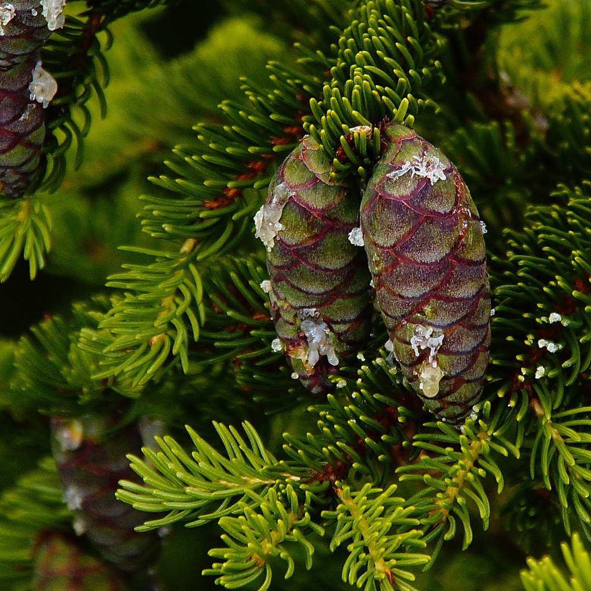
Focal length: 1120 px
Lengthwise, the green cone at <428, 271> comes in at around 5.0 centimetres.
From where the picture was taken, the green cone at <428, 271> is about 18.7 centimetres away.
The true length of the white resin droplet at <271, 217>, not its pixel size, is 1.2 centimetres.
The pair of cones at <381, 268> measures 4.2 centimetres across.
